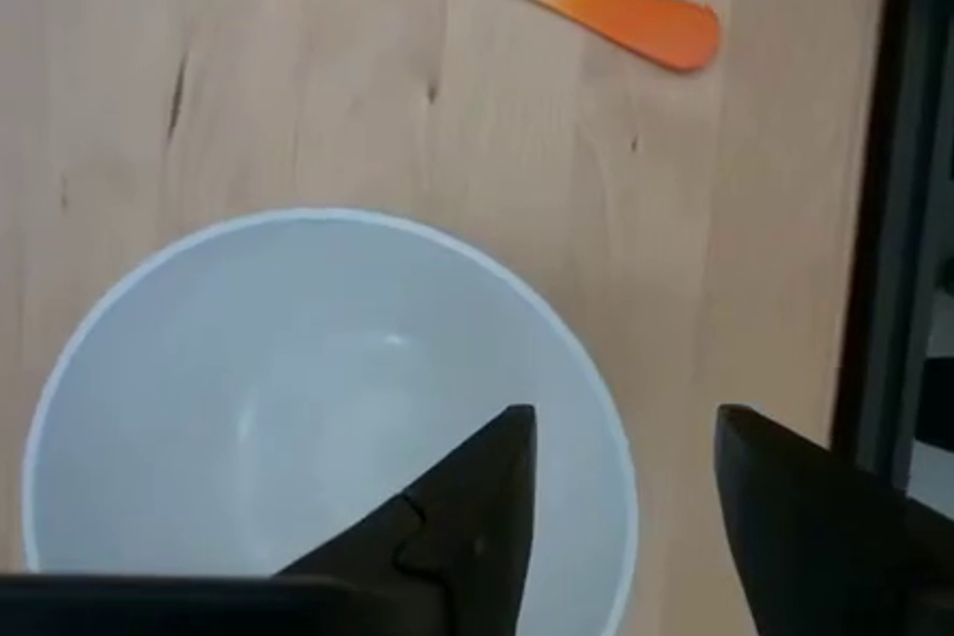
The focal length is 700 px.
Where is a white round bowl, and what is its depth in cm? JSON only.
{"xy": [276, 415], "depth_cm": 23.2}
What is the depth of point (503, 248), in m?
0.233
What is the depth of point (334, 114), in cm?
23.2
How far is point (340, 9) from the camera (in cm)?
23.2
